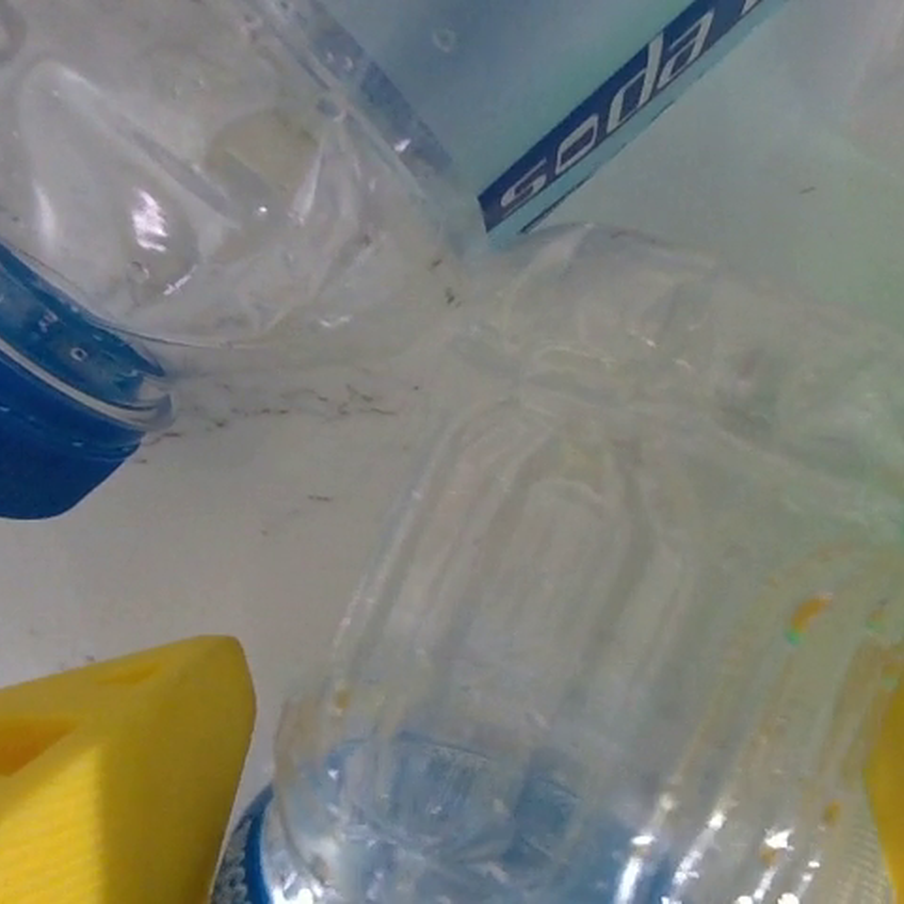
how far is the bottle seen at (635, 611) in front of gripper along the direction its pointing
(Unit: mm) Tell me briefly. Looks like 15 millimetres.
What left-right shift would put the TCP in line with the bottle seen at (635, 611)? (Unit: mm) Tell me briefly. 12 millimetres to the right or so.
